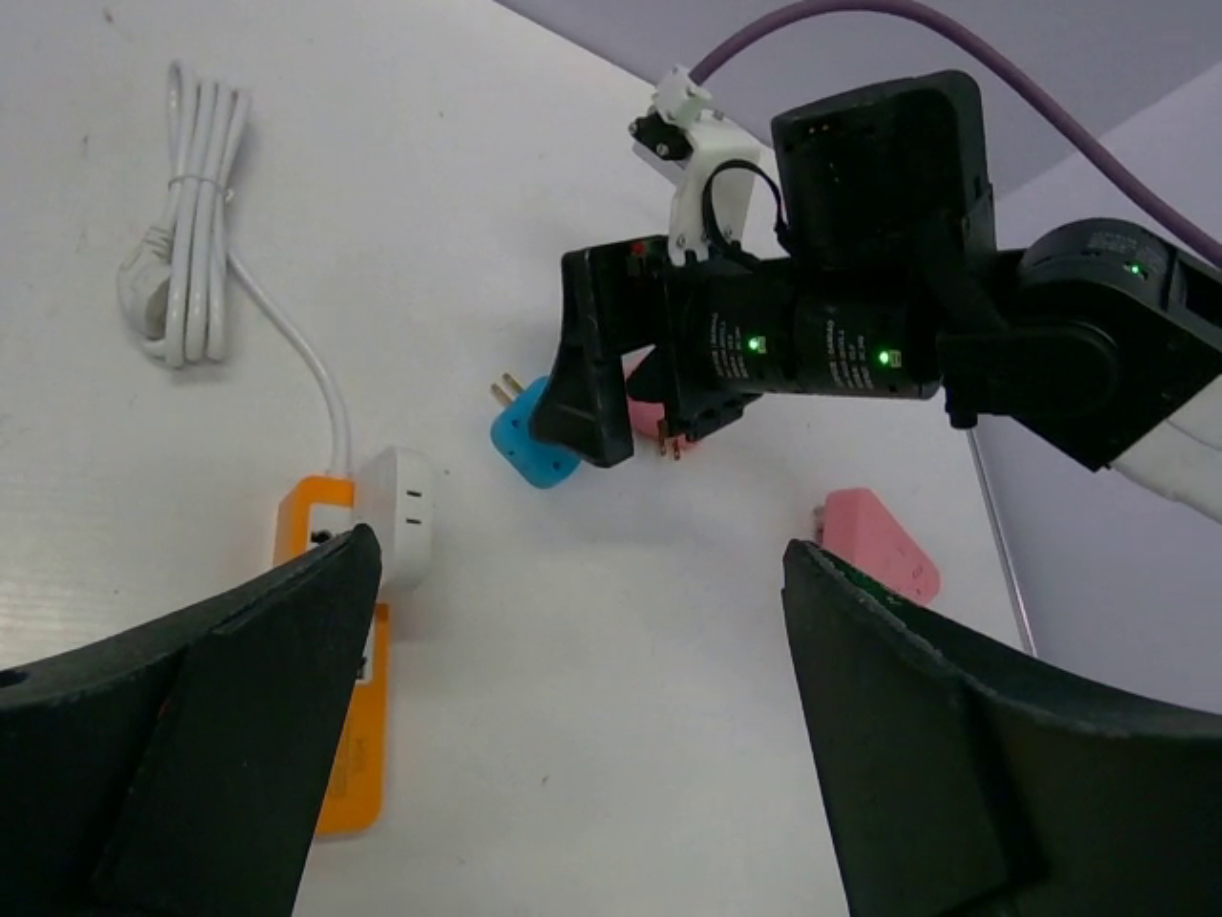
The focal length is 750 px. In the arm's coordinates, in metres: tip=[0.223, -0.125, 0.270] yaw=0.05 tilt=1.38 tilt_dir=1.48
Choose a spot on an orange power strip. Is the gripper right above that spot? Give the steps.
Orange power strip: pixel (316, 511)
Going straight down, the gripper lands at: (265, 703)
Error right in the picture ≈ -0.002 m
Error up in the picture ≈ 0.083 m
Picture right, in the arm's axes = (cos(yaw), sin(yaw)) = (cos(0.05), sin(0.05)) = (0.999, 0.050)
Picture up, in the arm's axes = (-sin(yaw), cos(yaw)) = (-0.050, 0.999)
Move = error right × picture right + error up × picture up = -0.002 × (0.999, 0.050) + 0.083 × (-0.050, 0.999) = (-0.006, 0.083) m
Target = tip + move = (0.223, -0.125) + (-0.006, 0.083) = (0.217, -0.042) m
Distance to move = √((-0.006)² + 0.083²) = 0.083 m
Lined up (within 0.02 m)? 0.083 ≥ 0.02, so no
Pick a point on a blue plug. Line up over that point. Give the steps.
Blue plug: pixel (541, 463)
Going straight down, the gripper lands at: (265, 703)
Error right in the picture ≈ 0.125 m
Error up in the picture ≈ 0.150 m
Picture right, in the arm's axes = (cos(yaw), sin(yaw)) = (cos(0.05), sin(0.05)) = (0.999, 0.050)
Picture up, in the arm's axes = (-sin(yaw), cos(yaw)) = (-0.050, 0.999)
Move = error right × picture right + error up × picture up = 0.125 × (0.999, 0.050) + 0.150 × (-0.050, 0.999) = (0.117, 0.156) m
Target = tip + move = (0.223, -0.125) + (0.117, 0.156) = (0.340, 0.031) m
Distance to move = √(0.117² + 0.156²) = 0.195 m
Lined up before the move (within 0.02 m)? 0.195 ≥ 0.02, so no
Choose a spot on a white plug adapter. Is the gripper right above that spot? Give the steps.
White plug adapter: pixel (396, 478)
Going straight down, the gripper lands at: (265, 703)
Error right in the picture ≈ 0.016 m
Error up in the picture ≈ 0.085 m
Picture right, in the arm's axes = (cos(yaw), sin(yaw)) = (cos(0.05), sin(0.05)) = (0.999, 0.050)
Picture up, in the arm's axes = (-sin(yaw), cos(yaw)) = (-0.050, 0.999)
Move = error right × picture right + error up × picture up = 0.016 × (0.999, 0.050) + 0.085 × (-0.050, 0.999) = (0.012, 0.086) m
Target = tip + move = (0.223, -0.125) + (0.012, 0.086) = (0.235, -0.039) m
Distance to move = √(0.012² + 0.086²) = 0.087 m
Lined up (within 0.02 m)? 0.087 ≥ 0.02, so no
